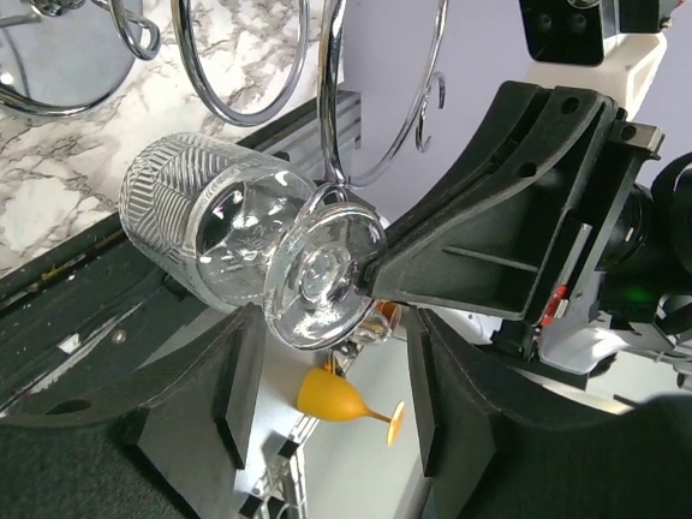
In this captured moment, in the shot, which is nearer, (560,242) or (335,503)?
(560,242)

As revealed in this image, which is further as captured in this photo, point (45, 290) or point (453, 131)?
point (453, 131)

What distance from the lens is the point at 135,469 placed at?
0.065 metres

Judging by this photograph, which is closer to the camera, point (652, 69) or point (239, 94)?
point (652, 69)

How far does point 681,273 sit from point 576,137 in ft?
0.467

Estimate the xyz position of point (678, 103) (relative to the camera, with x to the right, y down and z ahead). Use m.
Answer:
(0.398, -0.187, 0.548)

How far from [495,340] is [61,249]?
1.392 ft

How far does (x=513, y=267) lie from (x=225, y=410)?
14.9cm

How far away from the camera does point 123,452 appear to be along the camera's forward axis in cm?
6.2

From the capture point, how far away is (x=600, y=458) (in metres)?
0.042

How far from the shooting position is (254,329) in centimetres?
13.7

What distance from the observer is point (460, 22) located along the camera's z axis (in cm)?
59.8

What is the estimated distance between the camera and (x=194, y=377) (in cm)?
8.9

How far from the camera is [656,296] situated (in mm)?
273

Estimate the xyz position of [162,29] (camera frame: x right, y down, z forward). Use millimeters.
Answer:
(-146, -183, 373)

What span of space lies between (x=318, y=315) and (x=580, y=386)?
17.38 inches

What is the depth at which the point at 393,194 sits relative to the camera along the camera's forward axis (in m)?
0.797
